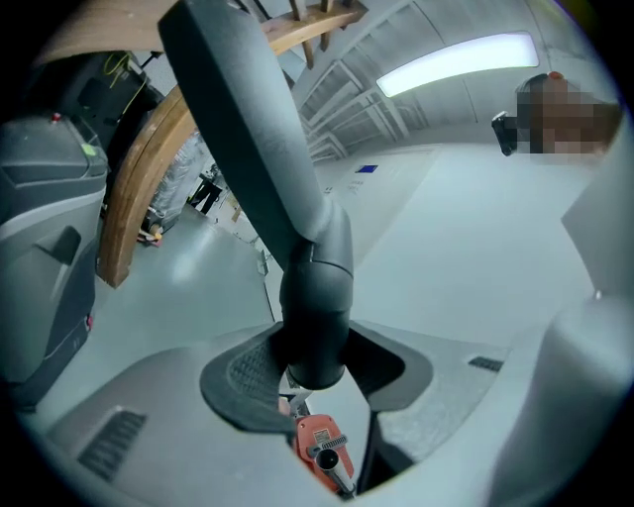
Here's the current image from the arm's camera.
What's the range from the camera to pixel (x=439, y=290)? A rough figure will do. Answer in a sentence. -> In this image, the depth of pixel (x=439, y=290) is roughly 552 mm.
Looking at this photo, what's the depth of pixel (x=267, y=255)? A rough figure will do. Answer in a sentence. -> Measured from the camera, pixel (x=267, y=255) is 2281 mm away.
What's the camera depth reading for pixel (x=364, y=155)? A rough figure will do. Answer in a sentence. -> Pixel (x=364, y=155) sits 1821 mm from the camera.
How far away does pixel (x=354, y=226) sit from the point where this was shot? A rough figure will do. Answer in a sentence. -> Pixel (x=354, y=226) appears at a camera distance of 1186 mm.
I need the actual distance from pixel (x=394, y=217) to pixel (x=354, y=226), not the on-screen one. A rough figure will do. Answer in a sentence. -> As the crow flies, pixel (x=394, y=217) to pixel (x=354, y=226) is 336 mm.
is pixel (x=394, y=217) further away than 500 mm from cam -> Yes.
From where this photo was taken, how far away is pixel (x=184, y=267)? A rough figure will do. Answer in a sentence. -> In camera coordinates, pixel (x=184, y=267) has a depth of 1067 mm.
